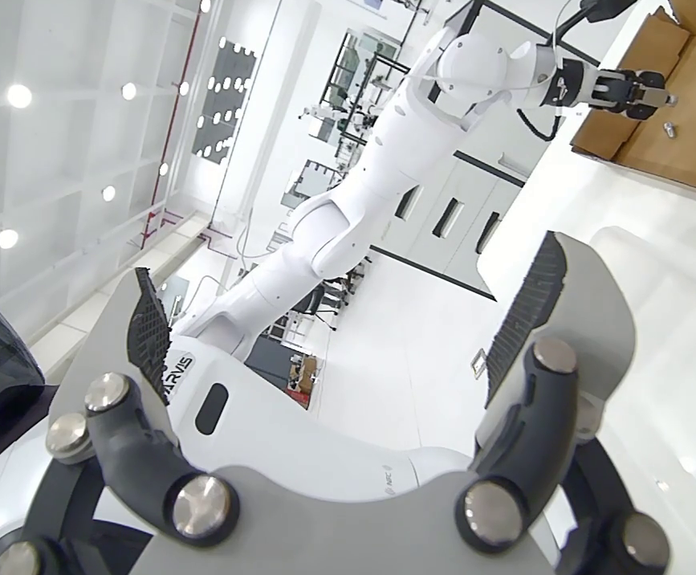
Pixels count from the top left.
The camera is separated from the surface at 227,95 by 18.0 feet.
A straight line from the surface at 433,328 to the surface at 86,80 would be 13.8 feet long.
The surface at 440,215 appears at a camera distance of 4.0 feet.
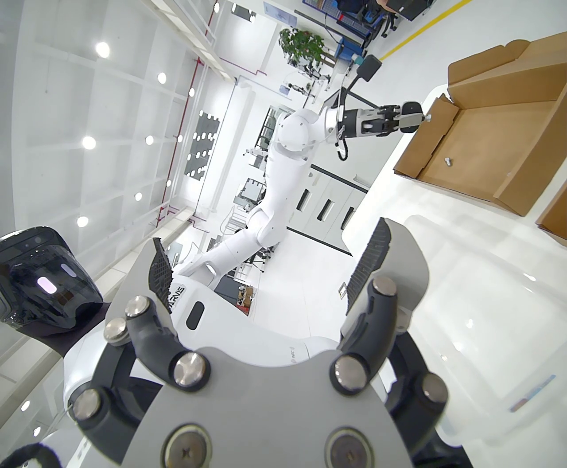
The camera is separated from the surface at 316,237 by 4.2 feet.
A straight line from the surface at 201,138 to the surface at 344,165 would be 18.1 feet long.
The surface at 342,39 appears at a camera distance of 14.3 feet.
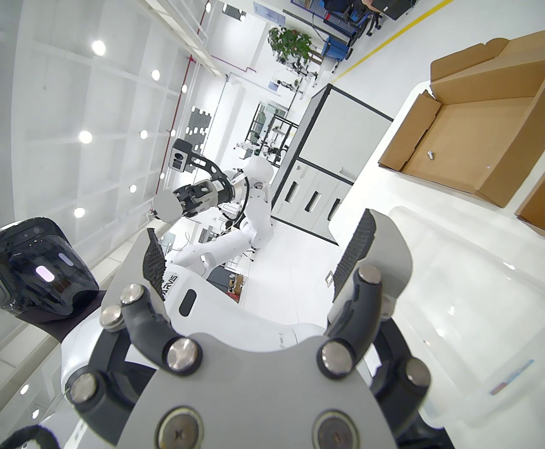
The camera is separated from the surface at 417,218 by 1.5 feet.
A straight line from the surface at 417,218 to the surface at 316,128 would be 2.5 feet long.
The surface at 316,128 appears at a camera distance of 3.4 feet.
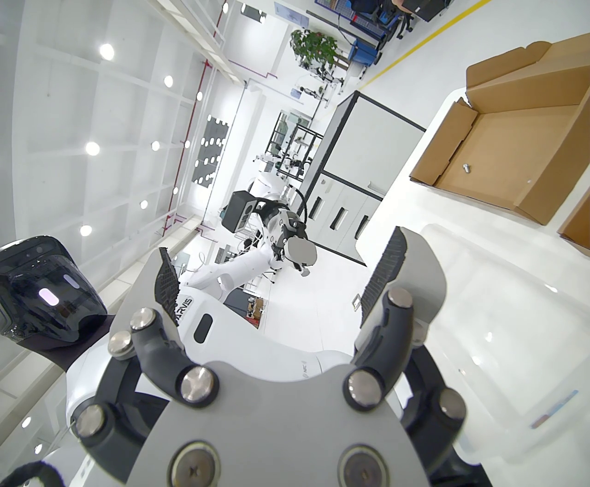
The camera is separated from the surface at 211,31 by 14.3 feet.
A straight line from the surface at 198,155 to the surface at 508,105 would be 20.8 feet long.
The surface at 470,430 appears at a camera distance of 0.9 feet.
